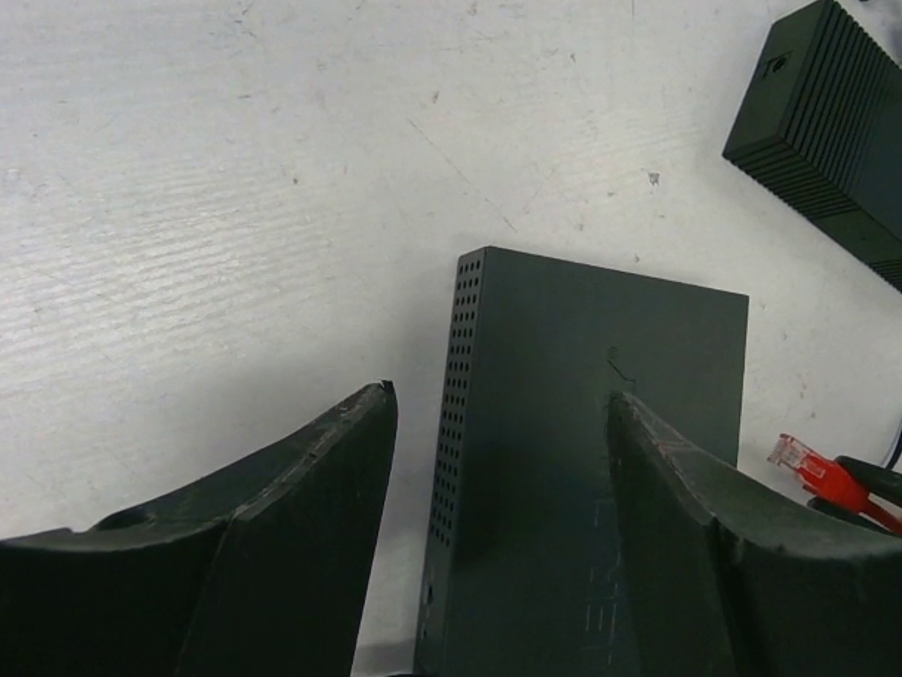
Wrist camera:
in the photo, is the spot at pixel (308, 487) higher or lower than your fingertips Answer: In the photo, the spot at pixel (308, 487) appears lower than the fingertips.
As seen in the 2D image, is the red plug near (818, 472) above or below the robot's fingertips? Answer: In the 2D image, the red plug near (818, 472) is below the robot's fingertips.
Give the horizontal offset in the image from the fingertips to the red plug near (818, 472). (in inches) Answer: Around 4.3 inches right.
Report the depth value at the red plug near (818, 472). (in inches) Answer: I'd estimate 8.8 inches.
